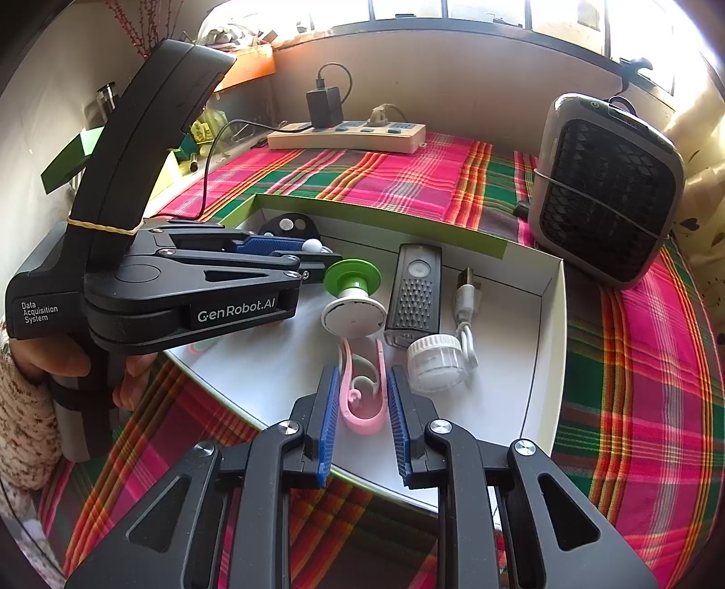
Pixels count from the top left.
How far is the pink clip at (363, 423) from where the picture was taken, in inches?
The camera is 4.3 inches from the pink clip at (363, 423).
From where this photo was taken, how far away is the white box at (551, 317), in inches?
Roughly 5.1 inches.
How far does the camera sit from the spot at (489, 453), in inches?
Its depth is about 2.7 inches.
